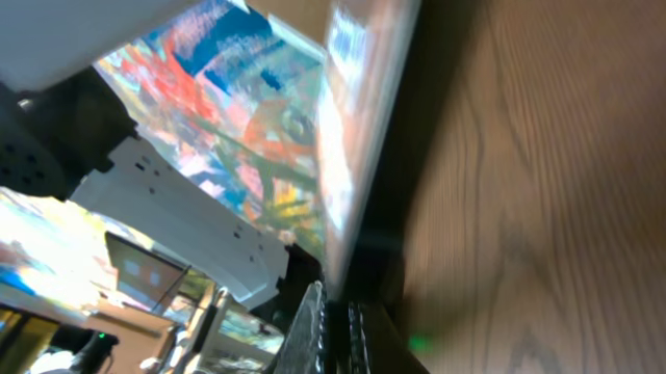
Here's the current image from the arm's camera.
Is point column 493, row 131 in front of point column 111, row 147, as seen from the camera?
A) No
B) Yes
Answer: A
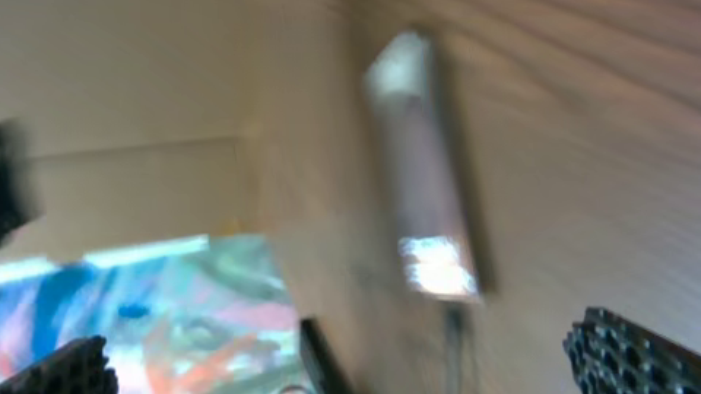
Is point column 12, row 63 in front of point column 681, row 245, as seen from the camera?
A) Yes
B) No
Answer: B
